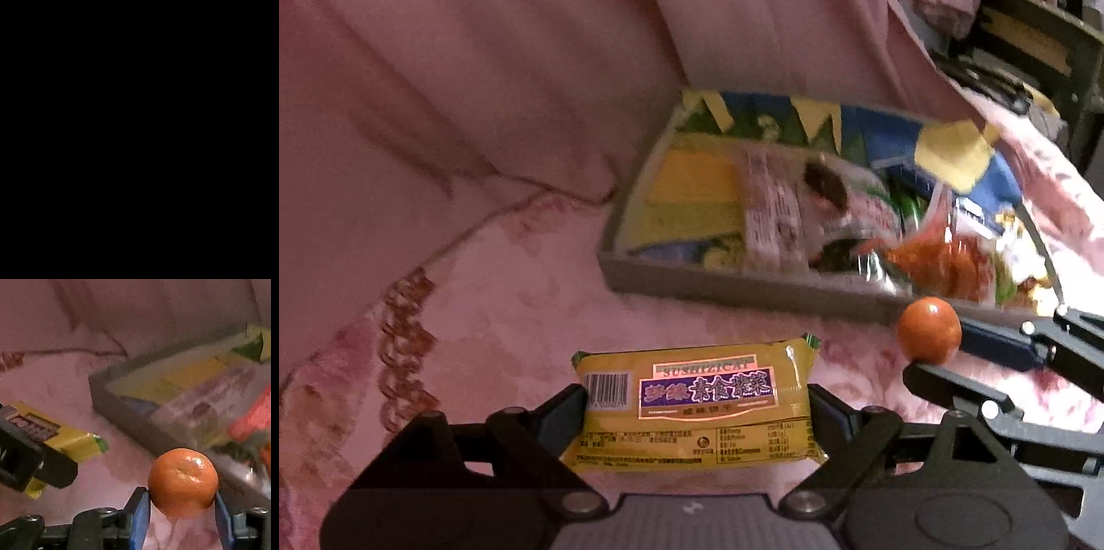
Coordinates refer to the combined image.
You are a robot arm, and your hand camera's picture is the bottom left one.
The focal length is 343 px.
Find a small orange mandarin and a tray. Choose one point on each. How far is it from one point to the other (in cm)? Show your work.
Small orange mandarin: pixel (183, 482), depth ≈ 13.6 cm
Tray: pixel (128, 410), depth ≈ 27.7 cm
Gap across the image ≈ 5.4 cm
Depth gap = 27.7 - 13.6 = 14.1 cm
Total distance = sqrt(gap across the image^2 + depth gap^2) = sqrt(5.4^2 + 14.1^2) = 15.1 cm
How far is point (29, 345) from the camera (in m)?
0.44
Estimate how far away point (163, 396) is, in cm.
35.1
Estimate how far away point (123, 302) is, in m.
0.48
